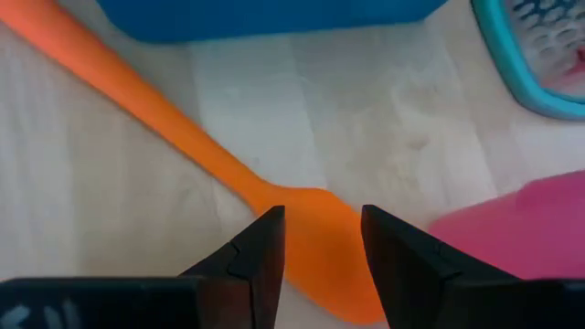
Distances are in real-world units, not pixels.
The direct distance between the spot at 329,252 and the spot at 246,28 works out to 10 cm.
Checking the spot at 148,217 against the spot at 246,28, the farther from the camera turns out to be the spot at 246,28.
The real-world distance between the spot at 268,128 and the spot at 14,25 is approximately 10 cm.
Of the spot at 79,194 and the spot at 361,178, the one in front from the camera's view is the spot at 79,194.
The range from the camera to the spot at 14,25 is 10 cm.
